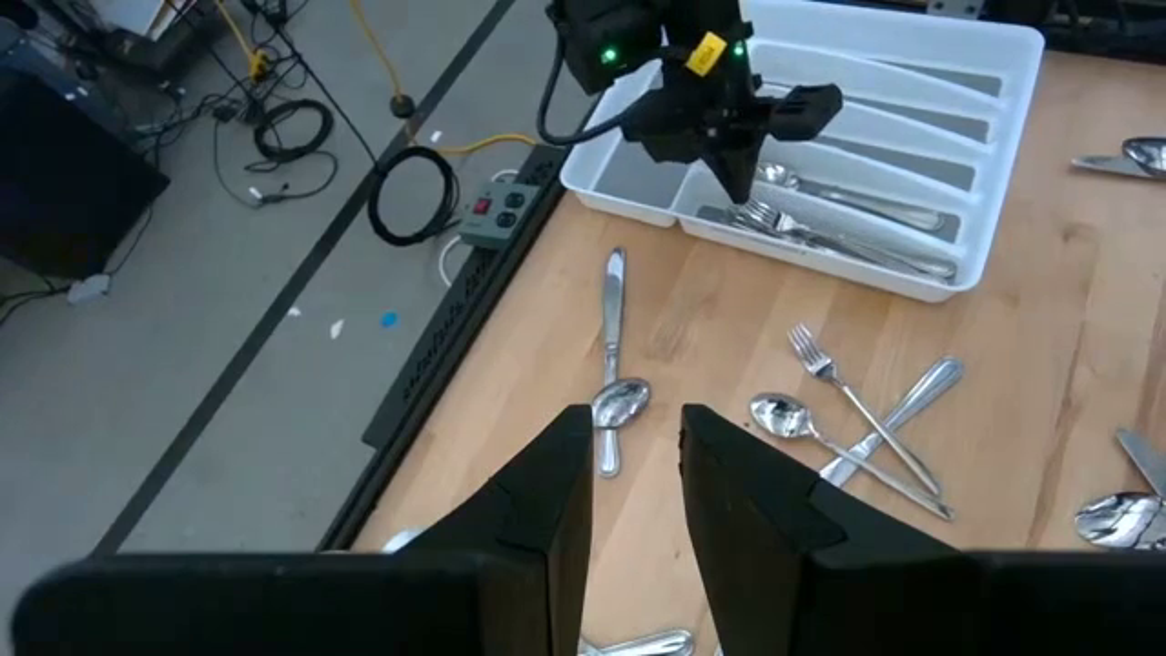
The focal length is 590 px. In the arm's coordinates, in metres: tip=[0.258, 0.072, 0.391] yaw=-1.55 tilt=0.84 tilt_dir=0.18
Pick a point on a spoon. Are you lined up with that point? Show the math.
Spoon: at (620, 405)
Going straight down, the gripper lands at: (697, 591)
Gap right in the picture ≈ -0.055 m
Gap up in the picture ≈ 0.154 m
Picture right, in the arm's axes = (cos(yaw), sin(yaw)) = (cos(-1.55), sin(-1.55)) = (0.021, -1.000)
Picture up, in the arm's axes = (-sin(yaw), cos(yaw)) = (1.000, 0.021)
Move = gap right × picture right + gap up × picture up = -0.055 × (0.021, -1.000) + 0.154 × (1.000, 0.021) = (0.153, 0.058) m
Goal = tip + move = (0.258, 0.072) + (0.153, 0.058) = (0.411, 0.130) m
Distance to move = √(0.153² + 0.058²) = 0.164 m
Lined up (within 0.02 m)? 0.164 ≥ 0.02, so no
